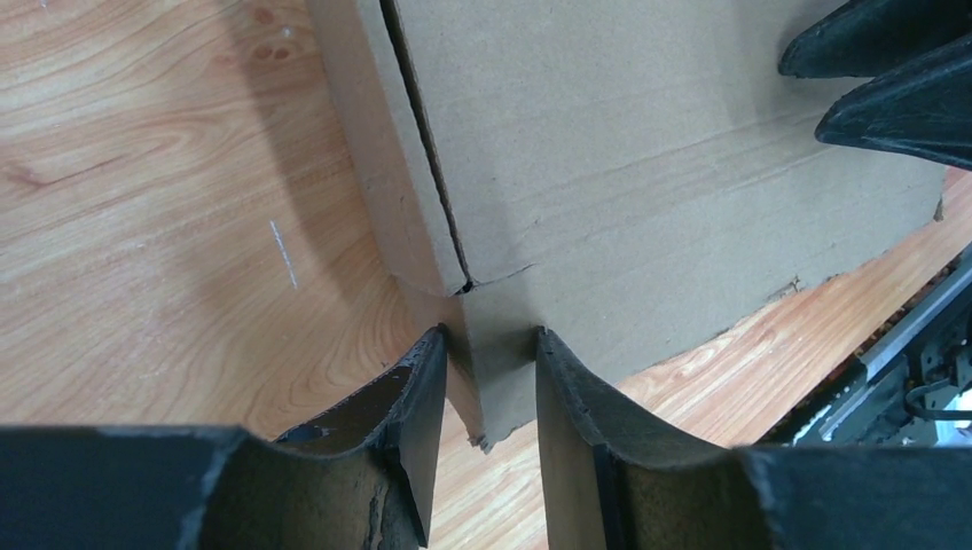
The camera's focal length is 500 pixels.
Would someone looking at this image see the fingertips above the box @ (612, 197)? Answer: No.
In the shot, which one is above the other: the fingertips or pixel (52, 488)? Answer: The fingertips.
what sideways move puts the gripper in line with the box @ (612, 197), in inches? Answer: 1.4 in right.
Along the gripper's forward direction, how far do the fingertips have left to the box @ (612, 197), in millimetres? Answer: About 27 mm.
